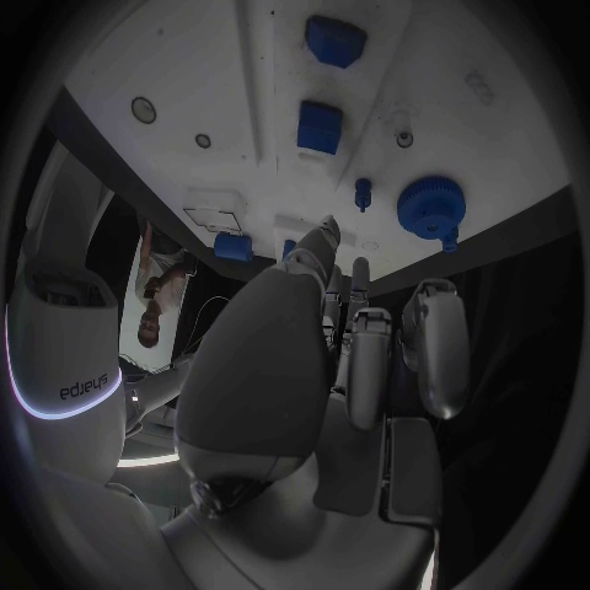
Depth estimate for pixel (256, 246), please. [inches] ~12.1 in
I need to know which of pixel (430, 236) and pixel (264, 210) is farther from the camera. pixel (264, 210)
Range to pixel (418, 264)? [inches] ~9.2 in
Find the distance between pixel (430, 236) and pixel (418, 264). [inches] ~5.2 in
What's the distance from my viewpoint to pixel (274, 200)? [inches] ~6.8 in
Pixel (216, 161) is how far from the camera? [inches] ~4.5 in
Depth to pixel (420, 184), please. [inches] ~3.8 in
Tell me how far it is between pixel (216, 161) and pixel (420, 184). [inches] ~6.5 in
